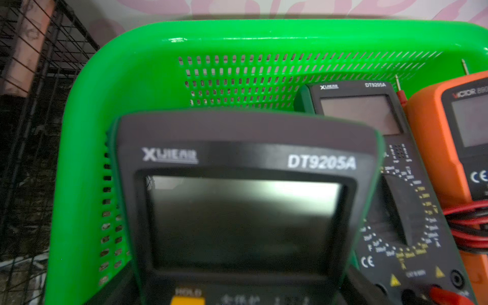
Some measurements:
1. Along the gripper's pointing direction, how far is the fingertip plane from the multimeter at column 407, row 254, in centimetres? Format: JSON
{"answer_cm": 0.8}
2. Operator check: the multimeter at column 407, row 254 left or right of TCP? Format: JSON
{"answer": "right"}
